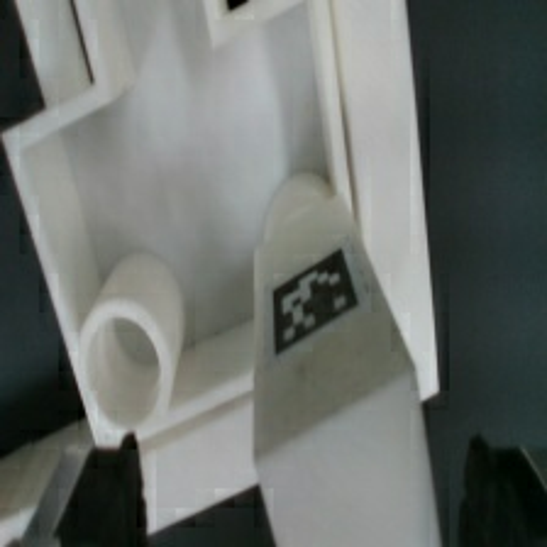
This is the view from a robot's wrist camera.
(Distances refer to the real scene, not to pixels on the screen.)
distance between point (396, 279) and point (274, 181) - 2.0 inches
distance between point (267, 284) and point (355, 242) - 1.0 inches
distance between point (86, 220) and point (13, 470) - 2.8 inches
point (355, 242) depth from viewpoint - 4.1 inches
point (274, 181) compared to point (267, 284), nearer - point (267, 284)
point (13, 470) range from camera - 6.5 inches
point (396, 279) camera range - 5.3 inches
depth reading for point (86, 220) - 6.1 inches
